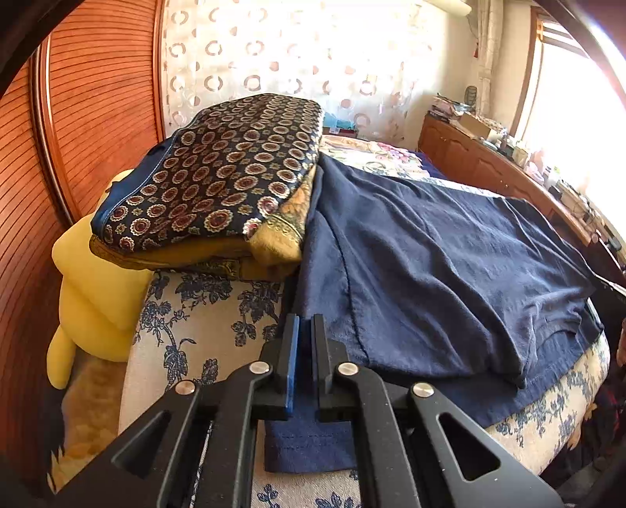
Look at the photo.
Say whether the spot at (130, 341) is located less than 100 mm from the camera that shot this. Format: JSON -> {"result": false}
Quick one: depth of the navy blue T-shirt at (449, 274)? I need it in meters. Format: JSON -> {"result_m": 0.184}
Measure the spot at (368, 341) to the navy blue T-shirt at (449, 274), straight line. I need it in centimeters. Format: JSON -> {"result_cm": 10.6}
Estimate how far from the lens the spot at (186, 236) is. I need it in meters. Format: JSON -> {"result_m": 0.129}
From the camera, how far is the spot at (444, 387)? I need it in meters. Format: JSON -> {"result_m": 0.122}
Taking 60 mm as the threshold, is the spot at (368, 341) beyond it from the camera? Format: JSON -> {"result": true}
